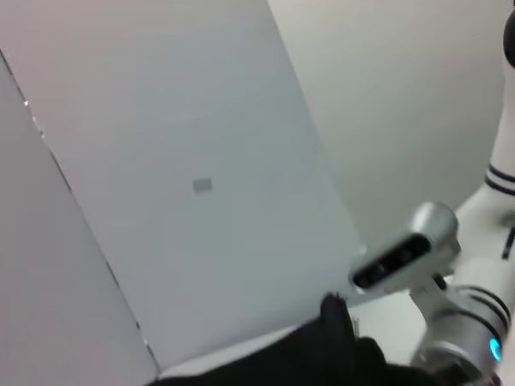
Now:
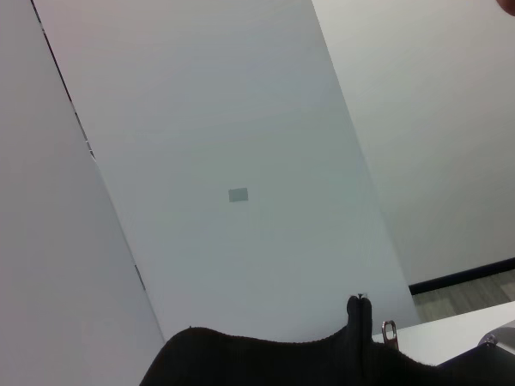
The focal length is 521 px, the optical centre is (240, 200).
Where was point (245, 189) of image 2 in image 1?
[208, 179]
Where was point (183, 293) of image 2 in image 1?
[155, 284]
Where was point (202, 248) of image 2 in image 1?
[171, 239]
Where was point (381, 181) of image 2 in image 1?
[344, 144]
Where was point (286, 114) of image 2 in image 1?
[243, 103]
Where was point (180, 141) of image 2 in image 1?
[140, 135]
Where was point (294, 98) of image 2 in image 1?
[250, 86]
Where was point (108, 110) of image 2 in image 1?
[64, 109]
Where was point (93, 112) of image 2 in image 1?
[48, 112]
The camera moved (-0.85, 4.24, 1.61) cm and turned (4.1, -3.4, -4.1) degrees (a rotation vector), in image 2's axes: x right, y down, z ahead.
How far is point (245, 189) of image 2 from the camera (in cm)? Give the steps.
Same point in image 1: (208, 179)
Lens distortion: small
Corrected for the turn = (208, 179) rotated by (-4.1, 3.4, 4.1) degrees = (239, 215)
Disparity in y = 215 − 189 = 26 px
Pixels from centre = 215 − 200 = 15 px
Depth = (focal length × move down − pixels from centre × move ahead) ÷ disparity = (521 × 4.24 − 15 × 1.61) ÷ 26 = (2209.04 − 24.15) ÷ 26 = 2184.89 ÷ 26 = 84.0 cm
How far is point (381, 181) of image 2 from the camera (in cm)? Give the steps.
Same point in image 1: (344, 144)
Lens distortion: small
Corrected for the turn = (344, 144) rotated by (-4.1, 3.4, 4.1) degrees = (378, 190)
Disparity in y = 190 − 181 = 9 px, too small to triangulate
Estimated depth ≈ 256.9 cm
